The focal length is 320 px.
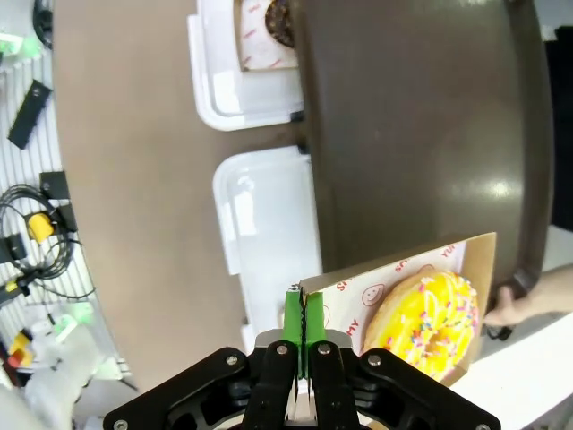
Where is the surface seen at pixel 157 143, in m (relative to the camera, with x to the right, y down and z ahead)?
(-0.195, -0.120, 0.454)

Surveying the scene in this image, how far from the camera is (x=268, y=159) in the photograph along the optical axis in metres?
0.457

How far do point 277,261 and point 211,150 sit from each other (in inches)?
7.92

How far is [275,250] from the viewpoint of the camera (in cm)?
51.0

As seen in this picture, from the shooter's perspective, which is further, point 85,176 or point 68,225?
point 68,225

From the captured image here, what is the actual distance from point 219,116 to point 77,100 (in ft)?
0.803

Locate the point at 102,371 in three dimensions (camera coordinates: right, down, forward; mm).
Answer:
(-480, 385, 692)

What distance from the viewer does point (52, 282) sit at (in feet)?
2.059

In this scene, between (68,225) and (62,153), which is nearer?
(62,153)

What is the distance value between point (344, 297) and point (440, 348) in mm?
75

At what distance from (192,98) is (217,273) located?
280 mm

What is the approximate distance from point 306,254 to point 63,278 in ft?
1.883

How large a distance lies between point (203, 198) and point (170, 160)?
7.7 centimetres

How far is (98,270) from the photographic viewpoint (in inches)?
19.48

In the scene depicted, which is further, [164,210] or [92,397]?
[92,397]

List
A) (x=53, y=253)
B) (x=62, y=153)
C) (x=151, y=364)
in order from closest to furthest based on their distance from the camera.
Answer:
(x=62, y=153)
(x=151, y=364)
(x=53, y=253)

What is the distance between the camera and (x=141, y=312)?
0.525m

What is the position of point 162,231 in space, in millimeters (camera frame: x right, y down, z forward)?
(-197, 13, 492)

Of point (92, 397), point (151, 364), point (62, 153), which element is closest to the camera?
point (62, 153)

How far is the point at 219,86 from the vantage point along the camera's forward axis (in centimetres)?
43.3

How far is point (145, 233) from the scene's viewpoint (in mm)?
489

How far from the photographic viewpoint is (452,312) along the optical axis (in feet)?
0.576

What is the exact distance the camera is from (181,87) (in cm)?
43.5
